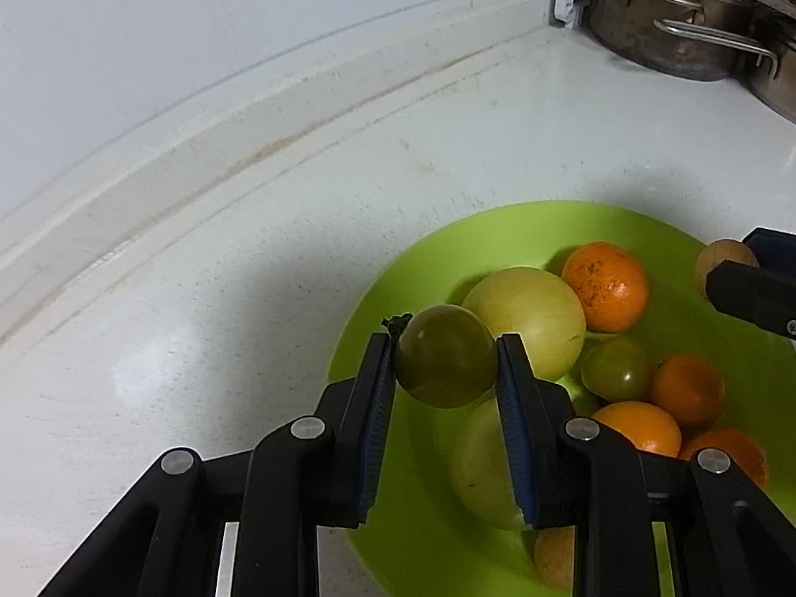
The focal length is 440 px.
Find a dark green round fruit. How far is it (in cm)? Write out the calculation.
Position in the image: (447, 354)
Edges: (445, 304), (445, 407)
Span in pixels = 407 - 304 = 103 px
Real span ~ 2.5 cm
Distance = focal length * real span / span in pixels = 440 * 2.5 / 103 = 10.7 cm
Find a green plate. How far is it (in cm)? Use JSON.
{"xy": [463, 577], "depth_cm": 11.5}
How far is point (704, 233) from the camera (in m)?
0.24
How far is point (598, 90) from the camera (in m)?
0.37
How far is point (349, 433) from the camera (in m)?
0.07
